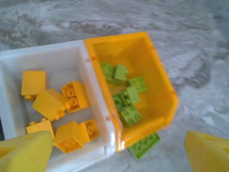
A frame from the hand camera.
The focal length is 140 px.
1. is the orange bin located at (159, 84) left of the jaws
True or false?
False
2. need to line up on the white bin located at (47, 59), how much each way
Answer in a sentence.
Move 10.7 cm left and 1.8 cm up.
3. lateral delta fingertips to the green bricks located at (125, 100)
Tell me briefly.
Probably 1.4 cm right.
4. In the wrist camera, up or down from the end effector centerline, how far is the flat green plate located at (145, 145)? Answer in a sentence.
Move 14.2 cm down.
